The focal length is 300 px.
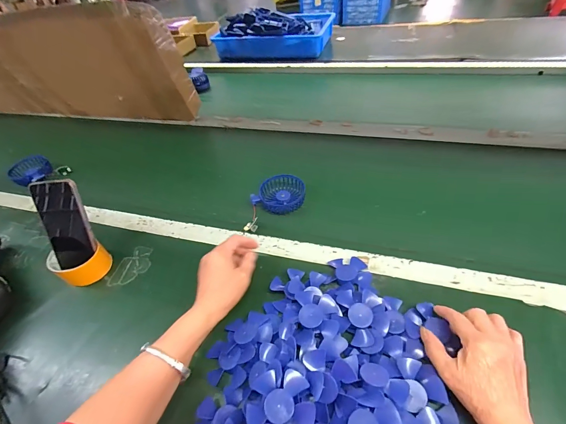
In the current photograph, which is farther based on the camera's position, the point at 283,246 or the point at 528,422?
the point at 283,246

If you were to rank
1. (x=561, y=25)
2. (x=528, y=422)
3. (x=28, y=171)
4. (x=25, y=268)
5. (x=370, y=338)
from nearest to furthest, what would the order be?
(x=528, y=422) → (x=370, y=338) → (x=25, y=268) → (x=28, y=171) → (x=561, y=25)

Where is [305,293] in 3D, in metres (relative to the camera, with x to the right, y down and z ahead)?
(0.032, 0.114, 0.415)

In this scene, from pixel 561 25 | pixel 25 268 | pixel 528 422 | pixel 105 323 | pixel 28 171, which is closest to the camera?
pixel 528 422

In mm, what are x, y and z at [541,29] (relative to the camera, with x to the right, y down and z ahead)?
(893, -630, 1027)

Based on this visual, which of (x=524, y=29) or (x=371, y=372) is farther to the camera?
(x=524, y=29)

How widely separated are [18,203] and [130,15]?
0.483 m

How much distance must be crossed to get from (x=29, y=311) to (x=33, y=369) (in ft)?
0.317

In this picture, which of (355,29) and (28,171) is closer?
(28,171)

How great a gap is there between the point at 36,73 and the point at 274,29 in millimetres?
719

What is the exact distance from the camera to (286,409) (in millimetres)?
306

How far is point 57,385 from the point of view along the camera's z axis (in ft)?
1.314

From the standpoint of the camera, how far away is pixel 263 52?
3.461ft

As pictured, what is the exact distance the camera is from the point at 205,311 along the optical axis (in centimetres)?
37.3

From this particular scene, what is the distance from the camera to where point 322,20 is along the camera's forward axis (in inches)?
44.55

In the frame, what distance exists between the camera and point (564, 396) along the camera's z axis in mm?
336

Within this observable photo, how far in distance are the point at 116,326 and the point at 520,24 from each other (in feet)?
4.865

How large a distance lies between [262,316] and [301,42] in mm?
932

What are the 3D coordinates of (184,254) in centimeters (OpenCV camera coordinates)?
(-17.5, 7.6, 52.9)

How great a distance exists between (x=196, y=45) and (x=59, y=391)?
1.258m

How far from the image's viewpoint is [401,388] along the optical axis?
0.321 metres

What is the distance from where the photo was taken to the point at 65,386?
398mm

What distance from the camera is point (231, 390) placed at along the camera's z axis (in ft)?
1.186
